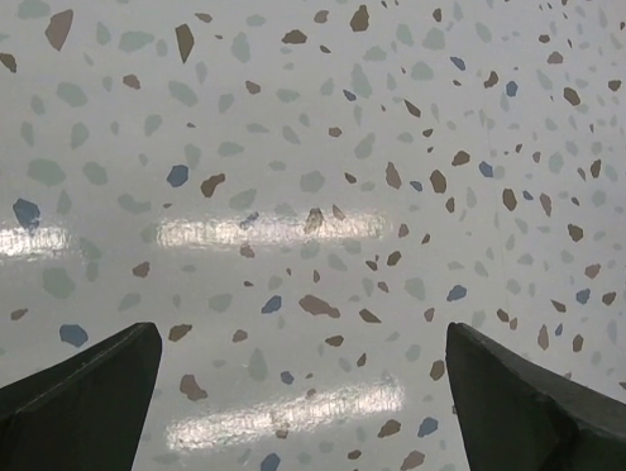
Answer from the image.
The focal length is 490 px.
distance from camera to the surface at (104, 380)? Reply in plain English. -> 4.3 in, roughly.
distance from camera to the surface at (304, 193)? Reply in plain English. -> 13.7 in, roughly.
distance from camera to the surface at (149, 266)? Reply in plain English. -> 12.1 in, roughly.
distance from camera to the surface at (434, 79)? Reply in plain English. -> 15.7 in, roughly.
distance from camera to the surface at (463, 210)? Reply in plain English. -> 15.4 in, roughly.
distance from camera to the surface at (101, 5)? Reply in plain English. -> 12.5 in, roughly.
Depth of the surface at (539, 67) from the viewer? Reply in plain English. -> 17.3 in, roughly.
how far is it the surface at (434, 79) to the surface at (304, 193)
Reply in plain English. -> Looks like 5.9 in.
